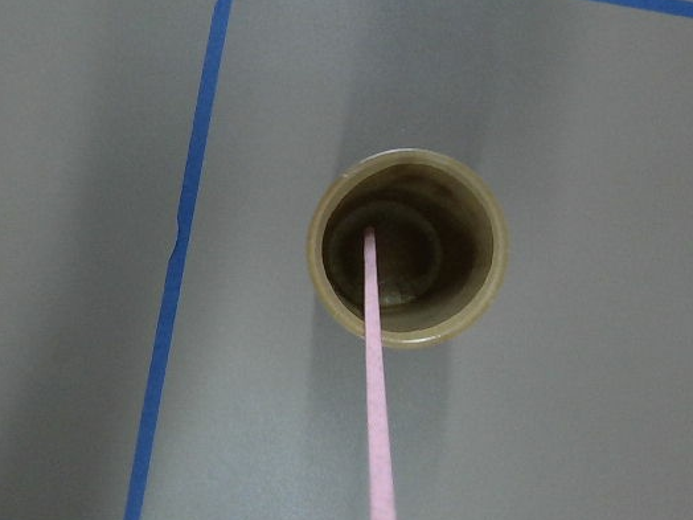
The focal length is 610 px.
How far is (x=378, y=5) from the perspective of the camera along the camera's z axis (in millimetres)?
377

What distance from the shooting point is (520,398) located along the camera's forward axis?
378 millimetres

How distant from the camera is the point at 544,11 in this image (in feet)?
1.242

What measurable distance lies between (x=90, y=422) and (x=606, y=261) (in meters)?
0.333

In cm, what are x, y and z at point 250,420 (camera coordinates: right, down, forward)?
(-5.9, 9.9, 37.6)

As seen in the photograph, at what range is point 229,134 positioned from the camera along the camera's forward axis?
37.6 cm

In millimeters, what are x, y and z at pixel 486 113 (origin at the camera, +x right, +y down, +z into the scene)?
(86, -90, 378)

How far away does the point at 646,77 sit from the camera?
0.379 metres

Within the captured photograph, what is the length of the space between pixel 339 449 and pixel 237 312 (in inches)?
4.13

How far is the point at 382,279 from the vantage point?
1.192ft

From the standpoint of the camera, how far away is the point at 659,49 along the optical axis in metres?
0.379

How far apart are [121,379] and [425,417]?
0.189 m

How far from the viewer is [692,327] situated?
0.380 metres

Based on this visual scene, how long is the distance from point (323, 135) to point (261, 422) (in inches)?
7.13

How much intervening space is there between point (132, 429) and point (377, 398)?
23.4 cm

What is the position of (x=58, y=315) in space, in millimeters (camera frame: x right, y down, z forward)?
(-178, 34, 375)

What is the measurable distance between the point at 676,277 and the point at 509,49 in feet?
0.570

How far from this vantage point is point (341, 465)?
0.377 meters
